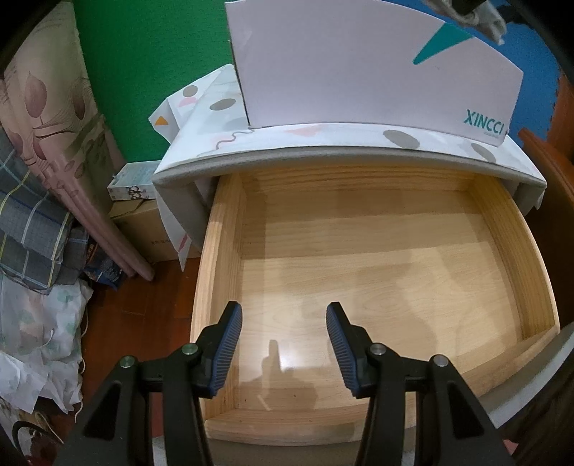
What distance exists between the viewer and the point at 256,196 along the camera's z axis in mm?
283

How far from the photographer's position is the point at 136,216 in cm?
43.3

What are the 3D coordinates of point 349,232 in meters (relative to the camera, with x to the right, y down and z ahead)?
(0.076, -0.016, 0.244)

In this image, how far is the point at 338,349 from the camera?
0.08m

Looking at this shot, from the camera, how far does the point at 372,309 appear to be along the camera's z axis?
19.5 cm

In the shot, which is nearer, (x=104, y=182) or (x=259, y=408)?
(x=259, y=408)

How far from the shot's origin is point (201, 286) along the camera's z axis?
15.3 cm

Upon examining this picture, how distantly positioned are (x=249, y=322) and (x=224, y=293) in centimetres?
4.5

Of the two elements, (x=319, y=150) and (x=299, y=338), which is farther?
(x=299, y=338)

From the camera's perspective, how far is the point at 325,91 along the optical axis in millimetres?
127

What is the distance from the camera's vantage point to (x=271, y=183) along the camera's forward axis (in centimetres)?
26.9

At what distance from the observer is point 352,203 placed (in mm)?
266

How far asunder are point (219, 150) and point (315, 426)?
0.19 metres

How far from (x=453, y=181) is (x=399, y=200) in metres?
0.11

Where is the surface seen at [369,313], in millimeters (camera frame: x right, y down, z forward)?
(83, 64, 194)

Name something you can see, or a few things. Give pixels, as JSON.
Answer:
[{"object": "wooden drawer", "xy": [509, 251]}]

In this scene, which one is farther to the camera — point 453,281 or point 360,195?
point 360,195

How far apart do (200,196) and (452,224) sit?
31.4 centimetres
